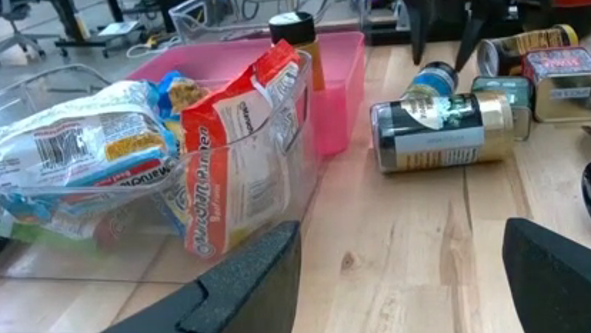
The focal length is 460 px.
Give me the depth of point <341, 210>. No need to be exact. From where the picture was taken, point <341, 210> is about 36 cm away.
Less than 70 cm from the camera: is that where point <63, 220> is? yes
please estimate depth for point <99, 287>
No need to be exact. The scene depth at point <99, 287> is 34 cm.
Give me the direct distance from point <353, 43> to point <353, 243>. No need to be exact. The direct distance between point <353, 43> and point <353, 243> works out to 30 cm.
